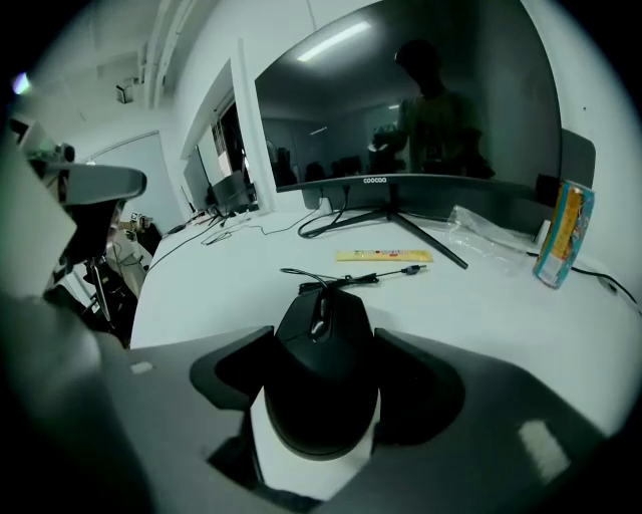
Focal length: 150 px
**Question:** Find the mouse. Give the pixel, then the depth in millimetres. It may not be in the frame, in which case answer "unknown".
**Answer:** (324, 377), 68 millimeters

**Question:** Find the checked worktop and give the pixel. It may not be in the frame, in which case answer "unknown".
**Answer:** unknown

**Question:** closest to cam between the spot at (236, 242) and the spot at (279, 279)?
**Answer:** Pretty sure it's the spot at (279, 279).

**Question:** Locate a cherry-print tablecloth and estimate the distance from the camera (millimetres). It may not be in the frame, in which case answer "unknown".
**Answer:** unknown

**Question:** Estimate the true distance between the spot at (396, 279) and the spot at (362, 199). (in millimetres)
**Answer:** My estimate is 251 millimeters.

